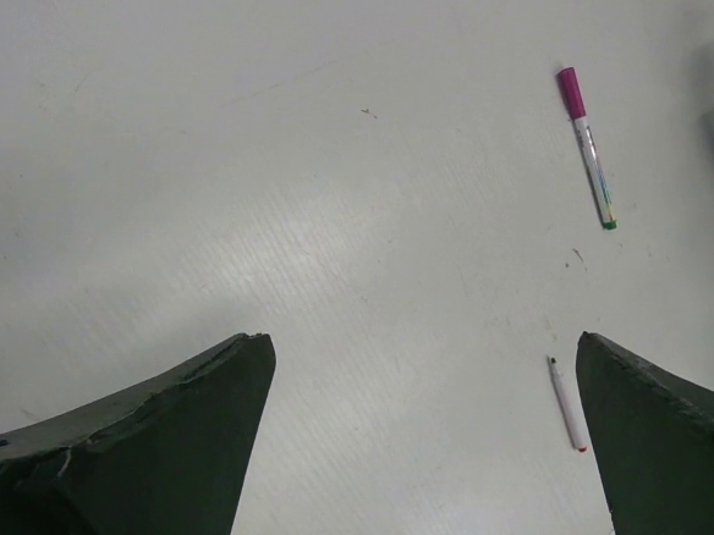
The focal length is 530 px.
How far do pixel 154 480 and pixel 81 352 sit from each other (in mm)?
212

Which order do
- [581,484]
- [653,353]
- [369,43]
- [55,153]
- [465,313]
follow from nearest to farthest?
1. [55,153]
2. [369,43]
3. [465,313]
4. [581,484]
5. [653,353]

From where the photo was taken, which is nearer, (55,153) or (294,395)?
(55,153)

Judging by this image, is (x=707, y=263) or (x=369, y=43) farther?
(x=707, y=263)

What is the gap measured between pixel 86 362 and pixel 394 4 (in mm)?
284

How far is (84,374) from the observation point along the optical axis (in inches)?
10.99

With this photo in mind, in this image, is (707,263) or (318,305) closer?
(318,305)

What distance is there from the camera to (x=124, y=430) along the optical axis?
8.4cm

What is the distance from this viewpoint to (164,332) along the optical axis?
294 mm

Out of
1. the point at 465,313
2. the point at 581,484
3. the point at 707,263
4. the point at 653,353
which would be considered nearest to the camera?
the point at 465,313

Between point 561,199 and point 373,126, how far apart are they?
0.572 feet

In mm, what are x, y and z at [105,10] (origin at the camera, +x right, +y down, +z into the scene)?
(-126, -130, 286)

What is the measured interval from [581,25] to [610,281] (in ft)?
0.726

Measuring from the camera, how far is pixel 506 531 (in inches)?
15.26

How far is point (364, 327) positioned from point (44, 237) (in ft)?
0.580

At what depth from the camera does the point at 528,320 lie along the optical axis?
0.400m

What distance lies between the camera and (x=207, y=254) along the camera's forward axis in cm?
30.4

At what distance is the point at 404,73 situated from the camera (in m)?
0.357

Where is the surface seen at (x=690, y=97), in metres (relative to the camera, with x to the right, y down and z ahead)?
(0.335, -0.173, 0.496)

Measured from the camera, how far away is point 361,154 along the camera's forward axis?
34.3 centimetres

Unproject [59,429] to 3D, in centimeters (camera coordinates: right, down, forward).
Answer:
(-4.4, 2.4, 8.5)

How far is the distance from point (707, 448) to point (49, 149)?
0.297 metres

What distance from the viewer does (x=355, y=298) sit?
1.114 feet
